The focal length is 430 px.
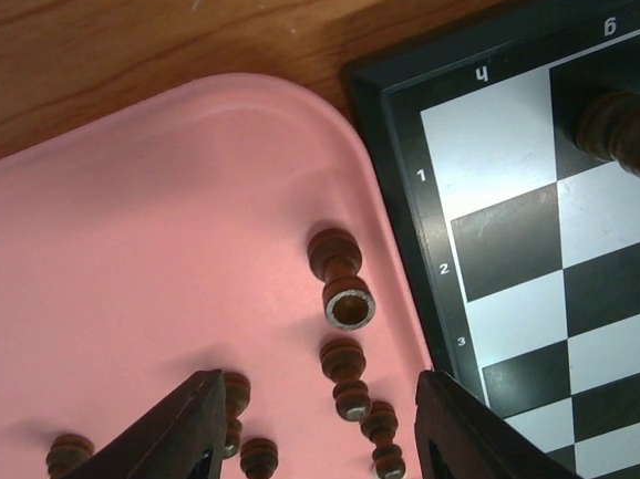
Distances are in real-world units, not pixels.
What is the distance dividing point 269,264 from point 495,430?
87 millimetres

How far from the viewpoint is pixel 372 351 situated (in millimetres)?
160

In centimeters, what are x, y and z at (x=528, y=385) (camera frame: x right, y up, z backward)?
(7.8, -5.4, -16.0)

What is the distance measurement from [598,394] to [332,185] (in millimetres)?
136

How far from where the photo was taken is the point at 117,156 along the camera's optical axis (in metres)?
0.115

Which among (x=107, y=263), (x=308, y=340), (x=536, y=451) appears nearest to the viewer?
(x=536, y=451)

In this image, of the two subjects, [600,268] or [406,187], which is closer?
[406,187]

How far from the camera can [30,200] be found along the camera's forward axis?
0.118 meters

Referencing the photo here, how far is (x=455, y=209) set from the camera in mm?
120

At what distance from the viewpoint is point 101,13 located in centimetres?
10.2

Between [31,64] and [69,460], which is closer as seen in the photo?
[31,64]

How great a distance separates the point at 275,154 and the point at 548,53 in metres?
0.073

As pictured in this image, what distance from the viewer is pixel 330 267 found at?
12.4cm

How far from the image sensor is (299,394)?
0.544ft

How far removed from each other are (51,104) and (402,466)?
15.9cm

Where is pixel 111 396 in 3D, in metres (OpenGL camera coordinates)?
(-0.075, -0.057, -0.155)

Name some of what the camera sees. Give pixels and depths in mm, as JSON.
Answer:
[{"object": "hollow-topped rook", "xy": [350, 294], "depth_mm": 109}]

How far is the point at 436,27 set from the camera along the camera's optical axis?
10.9 centimetres
